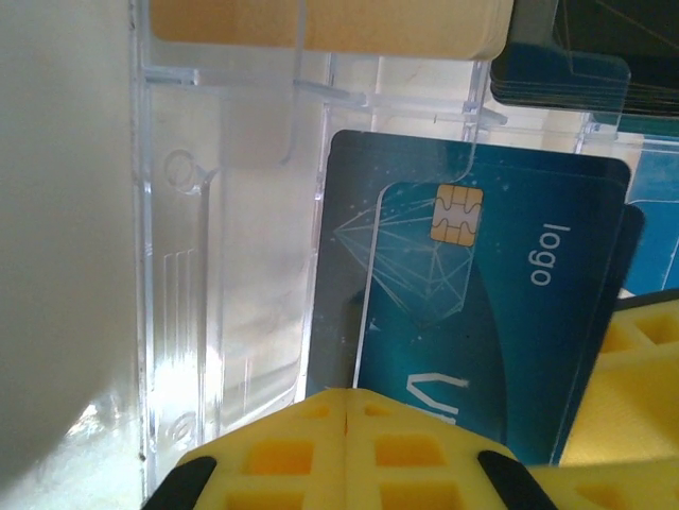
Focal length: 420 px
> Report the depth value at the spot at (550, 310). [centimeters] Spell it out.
seven centimetres
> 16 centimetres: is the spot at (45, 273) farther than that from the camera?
no
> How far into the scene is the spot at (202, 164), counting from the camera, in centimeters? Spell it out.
nine centimetres
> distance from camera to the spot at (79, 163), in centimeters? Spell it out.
seven centimetres
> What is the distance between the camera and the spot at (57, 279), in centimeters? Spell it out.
seven centimetres
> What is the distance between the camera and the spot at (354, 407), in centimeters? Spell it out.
eight centimetres
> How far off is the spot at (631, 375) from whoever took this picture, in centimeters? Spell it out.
eight centimetres
